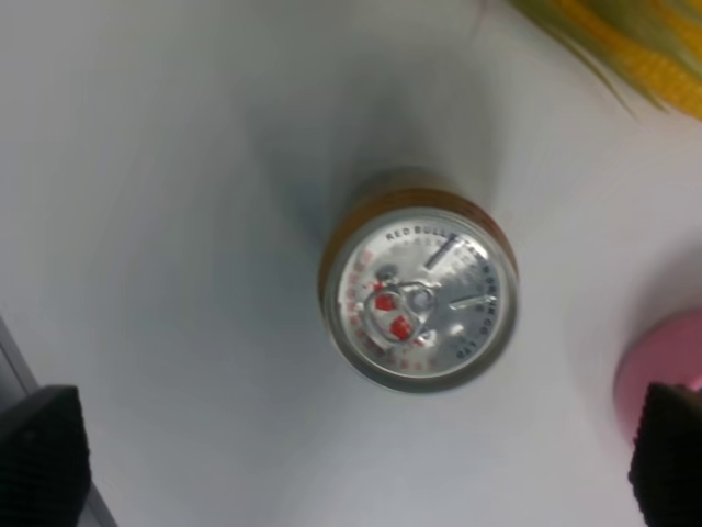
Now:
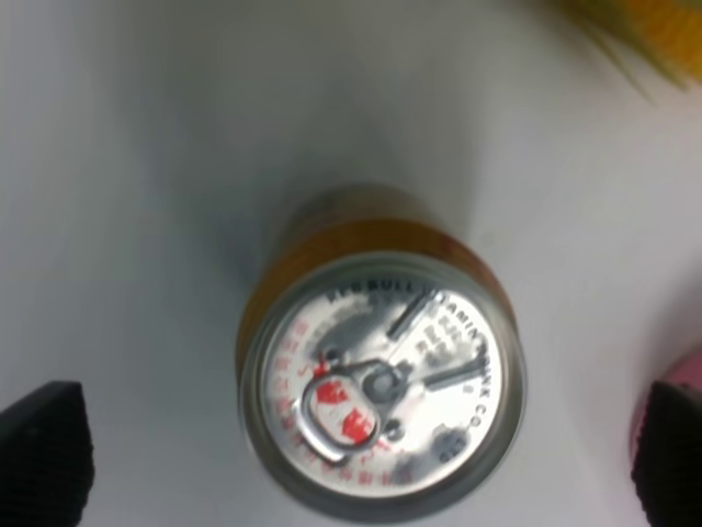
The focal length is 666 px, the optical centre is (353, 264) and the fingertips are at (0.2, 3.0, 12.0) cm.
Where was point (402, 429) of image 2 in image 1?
[432, 332]
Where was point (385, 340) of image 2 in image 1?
[424, 269]
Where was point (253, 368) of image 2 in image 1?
[334, 281]
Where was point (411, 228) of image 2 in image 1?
[446, 195]
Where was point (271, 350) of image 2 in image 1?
[346, 270]
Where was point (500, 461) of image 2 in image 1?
[499, 357]
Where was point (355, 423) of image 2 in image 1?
[400, 325]
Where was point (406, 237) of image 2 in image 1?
[441, 200]
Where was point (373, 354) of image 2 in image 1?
[415, 278]
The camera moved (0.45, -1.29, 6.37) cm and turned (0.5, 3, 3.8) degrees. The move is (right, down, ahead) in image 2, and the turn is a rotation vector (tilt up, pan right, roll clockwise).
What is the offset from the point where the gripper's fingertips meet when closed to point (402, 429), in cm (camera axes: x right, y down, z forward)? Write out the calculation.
Same point in image 1: (432, 332)
Lens distortion: small
Corrected for the turn = (432, 332) rotated by (-0.5, -3, -3.8) degrees = (401, 333)
Parallax in y = 333 - 429 = -96 px
Pixels from centre = 333 - 264 = 69 px
Depth = (focal length * move down - pixels from centre * move ahead) / parallax = (666 * (-1.29) - 69 * 6.37) / (-96) = (-859.14 - 439.53) / (-96) = -1298.67 / (-96) = 13.5 cm
Right of the camera = (x - centre x) * depth / focal length = (402 - 353) * 13.5 / 666 = 1.0 cm
Down from the camera = (y - centre y) * depth / focal length = (429 - 264) * 13.5 / 666 = 3.3 cm
Offset = (right, down, depth) - fingertips = (1.0, 3.3, 13.5) - (0.2, 3.0, 12.0) = (0.8, 0.3, 1.5) cm
Is that point where the fingertips would close? maybe
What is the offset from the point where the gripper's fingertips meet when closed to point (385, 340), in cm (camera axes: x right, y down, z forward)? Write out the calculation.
Same point in image 1: (424, 269)
Lens distortion: small
Corrected for the turn = (424, 269) rotated by (-0.5, -3, -3.8) degrees = (389, 271)
Parallax in y = 271 - 340 = -69 px
Pixels from centre = 271 - 264 = 7 px
Depth = (focal length * move down - pixels from centre * move ahead) / parallax = (666 * (-1.29) - 7 * 6.37) / (-69) = (-859.14 - 44.59) / (-69) = -903.73 / (-69) = 13.1 cm
Right of the camera = (x - centre x) * depth / focal length = (385 - 353) * 13.1 / 666 = 0.6 cm
Down from the camera = (y - centre y) * depth / focal length = (340 - 264) * 13.1 / 666 = 1.5 cm
Offset = (right, down, depth) - fingertips = (0.6, 1.5, 13.1) - (0.2, 3.0, 12.0) = (0.4, -1.5, 1.1) cm
Is that point where the fingertips would close? no
